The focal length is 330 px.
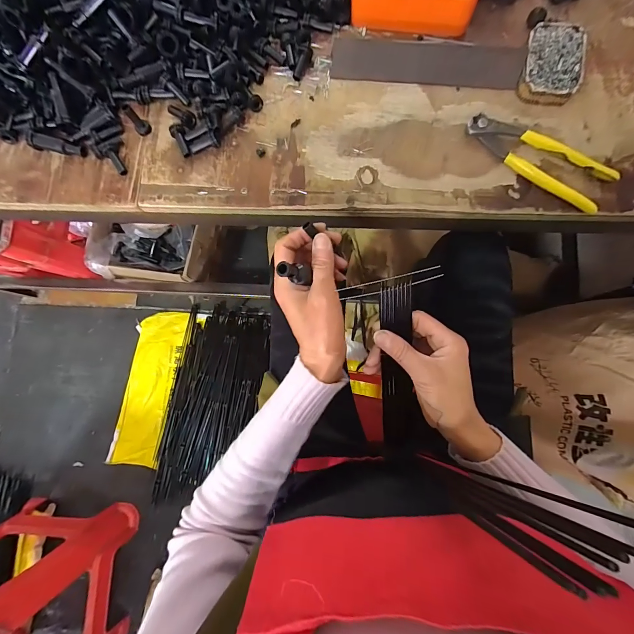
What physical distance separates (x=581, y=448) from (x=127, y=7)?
965mm

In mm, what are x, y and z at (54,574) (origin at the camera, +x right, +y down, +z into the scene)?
(-661, 648, 820)

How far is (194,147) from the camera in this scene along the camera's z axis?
1.294ft

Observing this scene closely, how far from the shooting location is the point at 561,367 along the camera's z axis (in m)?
0.674

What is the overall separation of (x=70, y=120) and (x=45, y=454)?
3.696 feet

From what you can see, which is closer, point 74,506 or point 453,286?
point 453,286

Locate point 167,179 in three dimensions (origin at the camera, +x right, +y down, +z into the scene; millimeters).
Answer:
(-183, -169, 398)

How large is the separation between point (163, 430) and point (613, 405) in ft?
3.800

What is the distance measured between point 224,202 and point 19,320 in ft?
3.956

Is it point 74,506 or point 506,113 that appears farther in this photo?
point 74,506

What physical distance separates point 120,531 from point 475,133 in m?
1.302

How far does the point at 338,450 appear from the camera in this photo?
0.427 meters

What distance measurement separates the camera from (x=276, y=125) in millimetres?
400

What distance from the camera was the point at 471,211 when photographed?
0.369 m

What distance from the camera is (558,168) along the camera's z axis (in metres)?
0.365

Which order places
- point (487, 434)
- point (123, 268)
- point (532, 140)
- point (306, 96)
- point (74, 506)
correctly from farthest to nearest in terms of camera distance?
point (74, 506) > point (123, 268) > point (306, 96) > point (532, 140) > point (487, 434)

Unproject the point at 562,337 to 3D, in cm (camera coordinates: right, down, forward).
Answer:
(50.6, 4.2, 67.1)

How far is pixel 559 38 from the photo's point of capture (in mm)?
362

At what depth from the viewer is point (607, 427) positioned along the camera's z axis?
616 mm

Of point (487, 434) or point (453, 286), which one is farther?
point (453, 286)

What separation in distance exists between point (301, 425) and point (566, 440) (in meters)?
0.603

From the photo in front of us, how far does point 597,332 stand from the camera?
611 millimetres

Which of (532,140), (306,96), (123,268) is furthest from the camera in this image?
(123,268)
